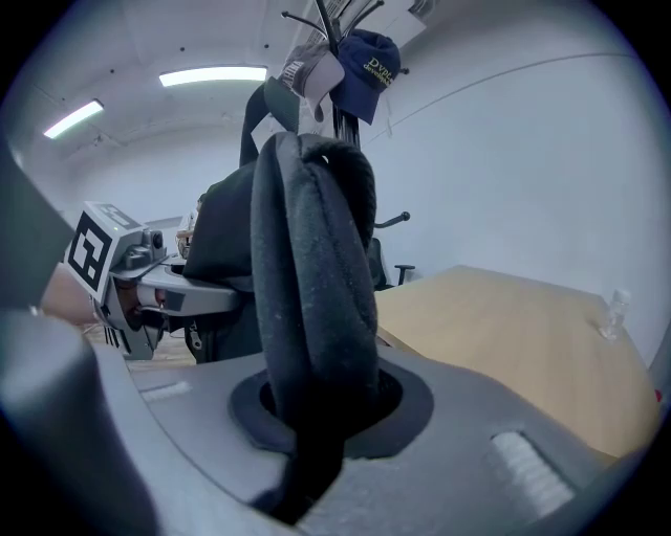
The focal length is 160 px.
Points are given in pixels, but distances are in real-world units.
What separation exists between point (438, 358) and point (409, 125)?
5.735 ft

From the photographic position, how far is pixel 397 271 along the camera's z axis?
5.174 feet

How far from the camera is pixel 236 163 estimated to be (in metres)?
2.137

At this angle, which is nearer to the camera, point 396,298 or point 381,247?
point 396,298

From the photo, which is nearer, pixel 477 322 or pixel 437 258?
pixel 477 322

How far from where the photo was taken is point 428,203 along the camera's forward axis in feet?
3.801

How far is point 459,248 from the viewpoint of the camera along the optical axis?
98.6 cm

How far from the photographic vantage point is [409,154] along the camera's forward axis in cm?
120.1

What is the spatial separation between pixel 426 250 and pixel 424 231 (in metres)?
0.163

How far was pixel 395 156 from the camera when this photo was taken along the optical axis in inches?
52.79

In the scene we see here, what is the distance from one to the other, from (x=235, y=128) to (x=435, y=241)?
3410 mm

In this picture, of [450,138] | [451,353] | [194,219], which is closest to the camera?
[451,353]

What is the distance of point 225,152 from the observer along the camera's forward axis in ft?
6.597

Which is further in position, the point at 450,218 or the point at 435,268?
the point at 435,268

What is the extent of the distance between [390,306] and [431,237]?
96.8cm

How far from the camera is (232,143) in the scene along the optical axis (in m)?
2.018

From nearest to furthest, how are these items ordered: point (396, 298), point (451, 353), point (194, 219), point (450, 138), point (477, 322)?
point (451, 353)
point (477, 322)
point (396, 298)
point (450, 138)
point (194, 219)

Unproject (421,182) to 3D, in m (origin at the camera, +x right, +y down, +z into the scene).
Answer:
(0.735, -0.686, 1.169)

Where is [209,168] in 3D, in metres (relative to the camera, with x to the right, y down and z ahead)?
(-2.063, -1.561, 1.959)

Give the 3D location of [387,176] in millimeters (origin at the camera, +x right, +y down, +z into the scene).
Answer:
(542, -908, 1496)

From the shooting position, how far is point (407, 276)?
1.475 metres

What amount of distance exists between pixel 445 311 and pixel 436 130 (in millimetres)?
1373

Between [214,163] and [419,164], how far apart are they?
2.943 meters
